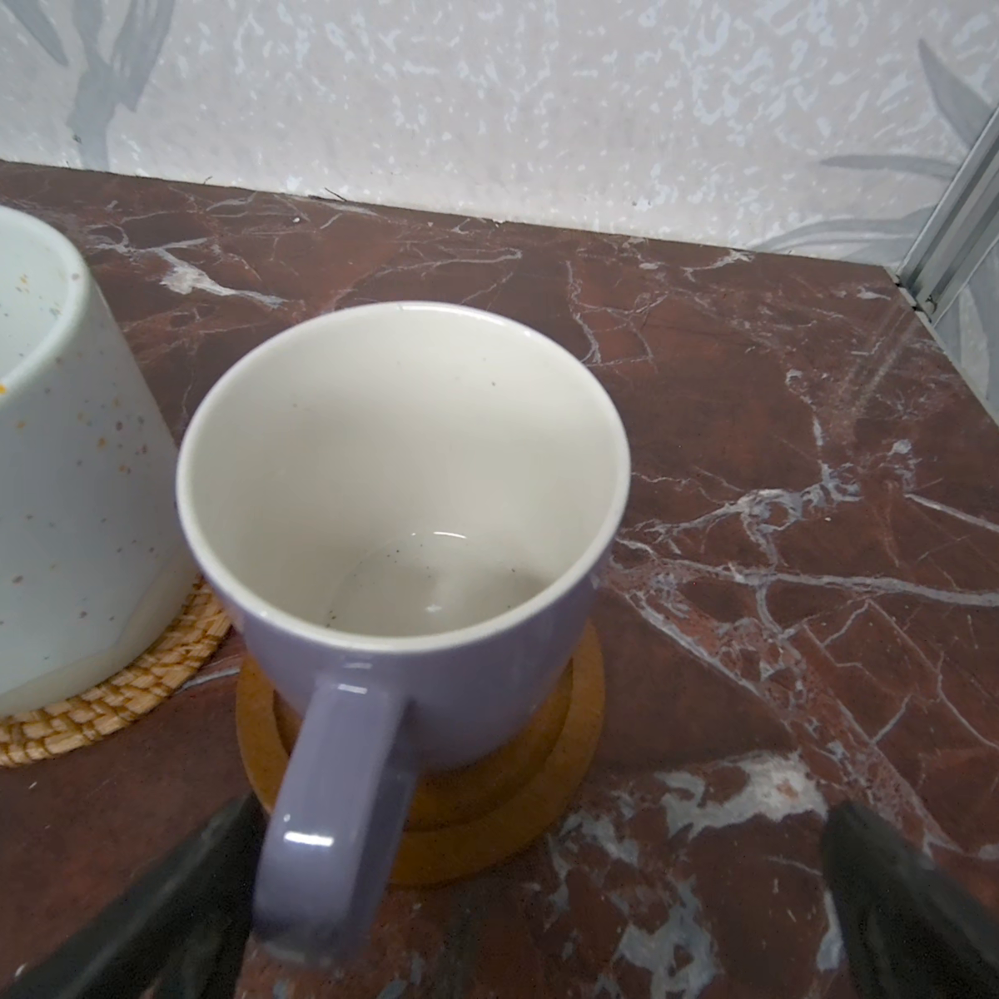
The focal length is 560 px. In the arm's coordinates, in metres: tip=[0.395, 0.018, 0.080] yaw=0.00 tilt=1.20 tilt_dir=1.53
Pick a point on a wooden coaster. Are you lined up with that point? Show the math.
Wooden coaster: at (561, 735)
Where the gripper would land if it went straight down: (501, 903)
Error right in the picture ≈ 0.015 m
Error up in the picture ≈ 0.037 m
Picture right, in the arm's axes = (cos(yaw), sin(yaw)) = (cos(0.00), sin(0.00)) = (1.000, 0.000)
Picture up, in the arm's axes = (-sin(yaw), cos(yaw)) = (0.000, 1.000)
Move = error right × picture right + error up × picture up = 0.015 × (1.000, 0.000) + 0.037 × (0.000, 1.000) = (0.015, 0.037) m
New position = tip + move = (0.395, 0.018) + (0.015, 0.037) = (0.410, 0.055) m
Distance to move = √(0.015² + 0.037²) = 0.040 m
Lined up (within 0.02 m)? 0.040 ≥ 0.02, so no
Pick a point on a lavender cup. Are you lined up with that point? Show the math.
Lavender cup: at (415, 675)
Where the gripper would land if it went straight down: (501, 903)
Error right in the picture ≈ -0.020 m
Error up in the picture ≈ 0.018 m
Picture right, in the arm's axes = (cos(yaw), sin(yaw)) = (cos(0.00), sin(0.00)) = (1.000, 0.000)
Picture up, in the arm's axes = (-sin(yaw), cos(yaw)) = (0.000, 1.000)
Move = error right × picture right + error up × picture up = -0.020 × (1.000, 0.000) + 0.018 × (0.000, 1.000) = (-0.020, 0.018) m
New position = tip + move = (0.395, 0.018) + (-0.020, 0.018) = (0.375, 0.036) m
Distance to move = √((-0.020)² + 0.018²) = 0.027 m
Lined up (within 0.02 m)? 0.027 ≥ 0.02, so no
